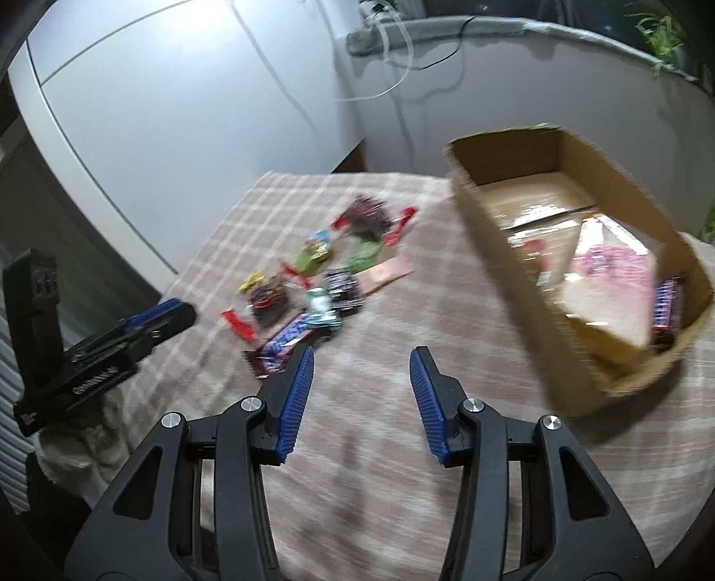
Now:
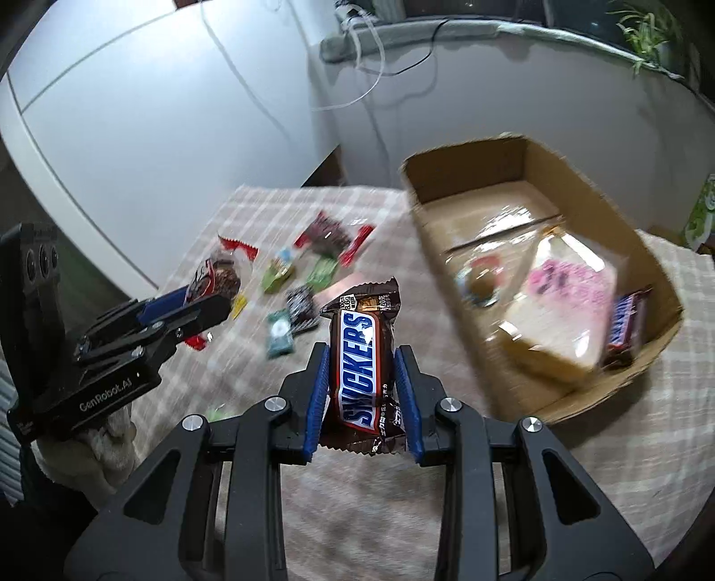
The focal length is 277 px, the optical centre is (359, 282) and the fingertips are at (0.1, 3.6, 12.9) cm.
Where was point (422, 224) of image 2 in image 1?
[475, 201]
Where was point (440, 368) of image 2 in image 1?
[492, 351]
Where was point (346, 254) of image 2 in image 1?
[389, 235]
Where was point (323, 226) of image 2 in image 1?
[365, 206]
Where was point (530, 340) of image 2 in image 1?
[585, 318]
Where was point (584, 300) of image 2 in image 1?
[632, 281]
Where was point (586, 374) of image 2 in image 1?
[639, 352]
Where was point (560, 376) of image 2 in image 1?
[613, 355]
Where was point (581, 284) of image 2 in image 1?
[628, 266]
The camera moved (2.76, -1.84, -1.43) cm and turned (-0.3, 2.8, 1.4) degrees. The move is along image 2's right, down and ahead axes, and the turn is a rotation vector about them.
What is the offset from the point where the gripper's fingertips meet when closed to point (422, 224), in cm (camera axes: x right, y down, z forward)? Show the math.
Match in image 1: (475, 201)
Lens distortion: too large to triangulate
Estimated depth ~ 19.7 cm
Right of the camera ~ 4.7 cm
Down from the camera ~ -4.3 cm
From the fingertips = (right, down, depth) - fingertips = (4.7, -4.3, 19.7) - (0.1, 3.6, 12.9) = (4.6, -7.9, 6.8) cm
Is that point where the fingertips would close? no
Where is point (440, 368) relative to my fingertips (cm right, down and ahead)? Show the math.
Match in image 1: (492, 351)
Lens distortion: too large to triangulate
Estimated depth ~ 19.5 cm
Right of the camera ~ 6.1 cm
Down from the camera ~ 6.5 cm
From the fingertips = (right, down, depth) - fingertips = (6.1, 6.5, 19.5) - (0.1, 3.6, 12.9) = (6.0, 2.9, 6.6) cm
Is that point where the fingertips would close? no
